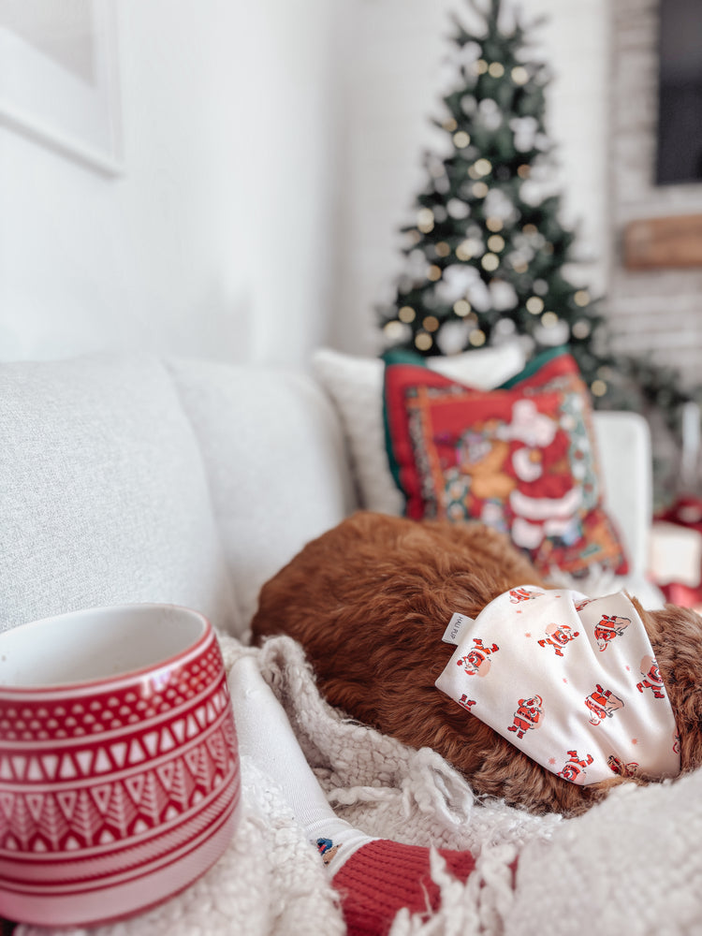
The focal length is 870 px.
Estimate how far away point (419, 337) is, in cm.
228.3
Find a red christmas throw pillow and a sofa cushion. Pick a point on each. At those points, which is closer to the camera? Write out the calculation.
Red christmas throw pillow: at (504, 460), depth ~ 146.6 cm
Sofa cushion: at (266, 464), depth ~ 132.3 cm
Compare the depths: 132.3 < 146.6
Closer to the camera: sofa cushion
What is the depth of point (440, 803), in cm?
83.6
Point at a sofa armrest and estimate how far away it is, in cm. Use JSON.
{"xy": [626, 479], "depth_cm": 176.1}
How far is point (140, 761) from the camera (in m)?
0.667
